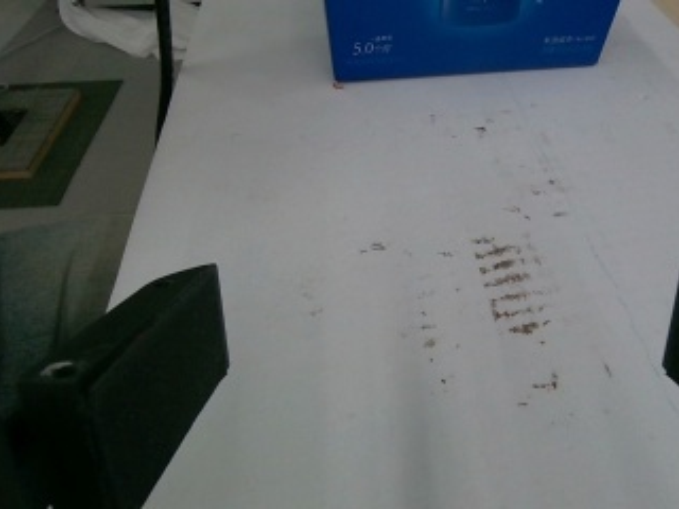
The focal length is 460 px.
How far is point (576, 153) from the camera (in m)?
0.35
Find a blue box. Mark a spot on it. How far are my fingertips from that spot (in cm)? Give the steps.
Where the fingertips would meet: pixel (438, 280), depth ≈ 11.2 cm
Blue box: pixel (397, 37), depth ≈ 38.3 cm
Forward = object depth - fingertip depth = 38.3 - 11.2 = 27.1 cm
Right of the fingertips ≈ -1.3 cm
Down from the fingertips ≈ -18.7 cm
Straight-line distance = √(forward² + right² + down²) = √(27.1² + (-1.3)² + (-18.7)²) = 33.0 cm
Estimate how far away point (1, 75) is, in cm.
162.5
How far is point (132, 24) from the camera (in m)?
1.71
